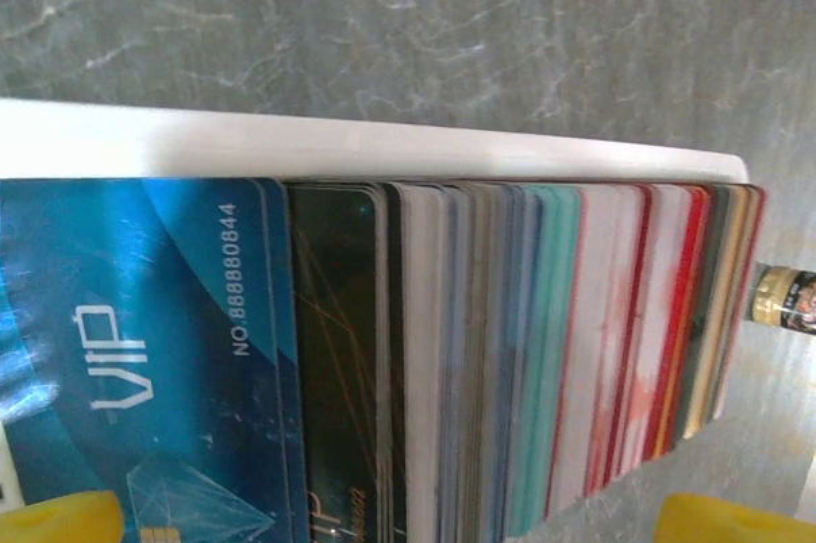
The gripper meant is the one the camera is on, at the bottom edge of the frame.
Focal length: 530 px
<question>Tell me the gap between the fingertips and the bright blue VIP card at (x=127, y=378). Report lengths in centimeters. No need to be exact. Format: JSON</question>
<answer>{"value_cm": 5}</answer>
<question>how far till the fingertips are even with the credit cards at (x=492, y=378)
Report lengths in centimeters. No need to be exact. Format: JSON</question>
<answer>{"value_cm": 2}</answer>
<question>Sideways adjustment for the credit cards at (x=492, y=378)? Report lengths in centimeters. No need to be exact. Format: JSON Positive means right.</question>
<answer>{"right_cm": 2}</answer>
